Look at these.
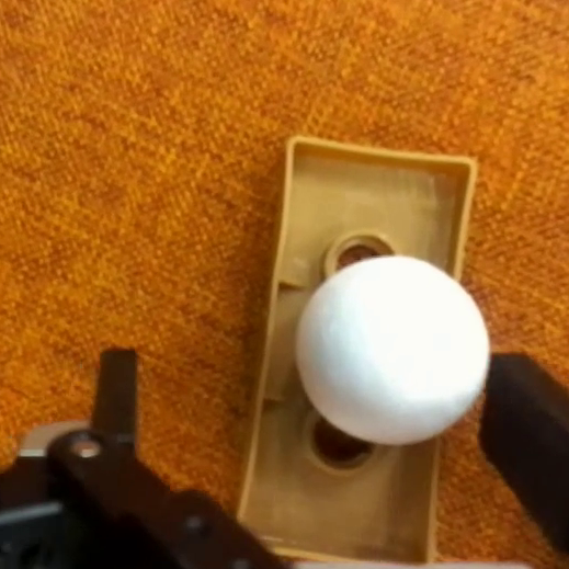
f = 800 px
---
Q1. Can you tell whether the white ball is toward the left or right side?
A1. right

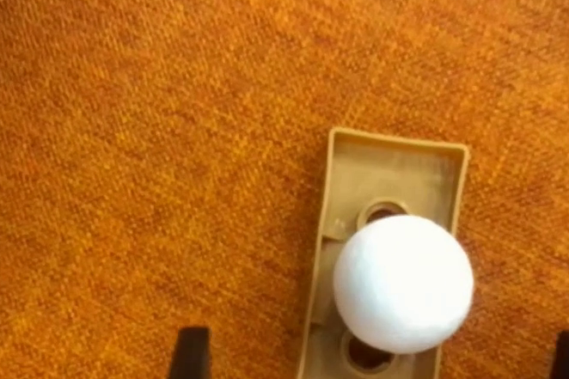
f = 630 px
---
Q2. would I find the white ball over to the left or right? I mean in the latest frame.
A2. right

